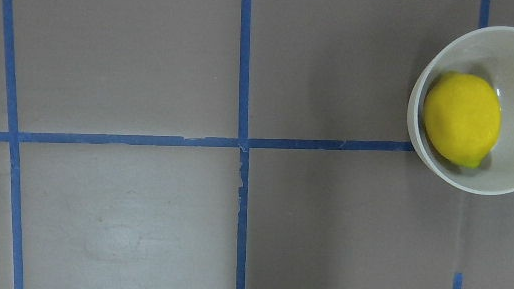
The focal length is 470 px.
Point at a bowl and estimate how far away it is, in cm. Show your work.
Location: (506, 55)
Opposite edges: (476, 30), (476, 193)
Span in the image = 193 − 30 = 163 px
Physical span ≈ 14.8 cm
Depth = focal length × physical span / span in the image = 470 × 14.8 / 163 = 42.7 cm
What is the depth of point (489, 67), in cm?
47.7
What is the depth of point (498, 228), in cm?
50.8
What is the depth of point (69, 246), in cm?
50.3
